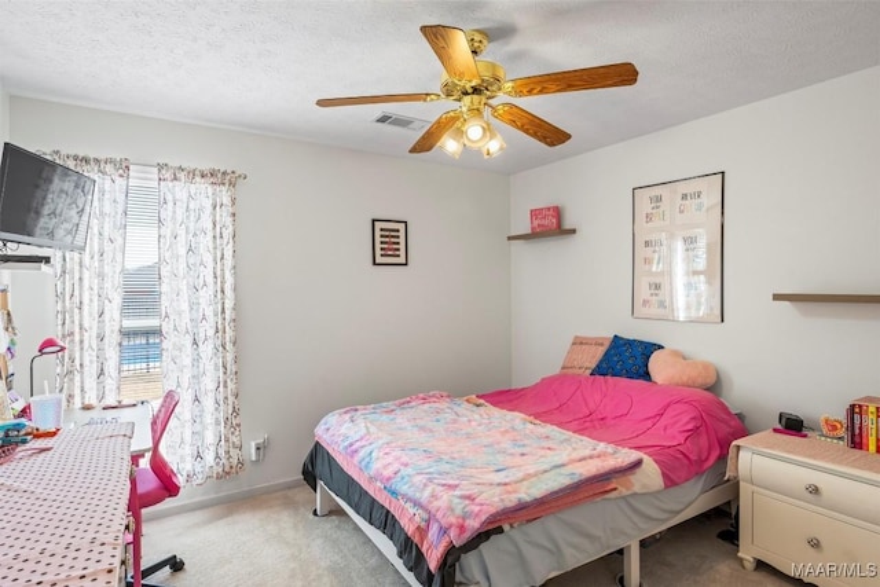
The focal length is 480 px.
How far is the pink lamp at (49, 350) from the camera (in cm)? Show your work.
Edge pixels: (64, 344), (29, 393)
Physical size ≈ 29.3 cm
Size in pixels = √((64 - 29)² + (393 - 344)²) = 60 px
Depth = focal length × physical size / size in pixels = 480 × 29.3 / 60 = 234.4 cm
